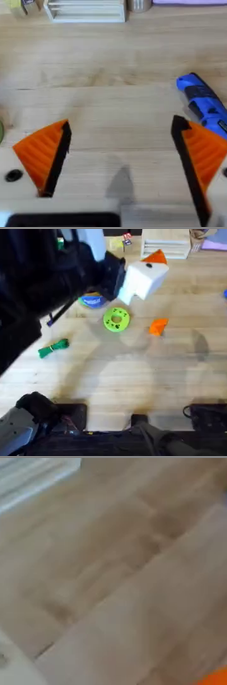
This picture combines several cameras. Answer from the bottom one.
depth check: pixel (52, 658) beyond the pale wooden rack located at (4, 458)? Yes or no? no
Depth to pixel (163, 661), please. approx. 51.9 cm
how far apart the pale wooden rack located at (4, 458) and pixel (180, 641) approx. 33.3 cm
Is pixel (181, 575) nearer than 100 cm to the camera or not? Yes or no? yes
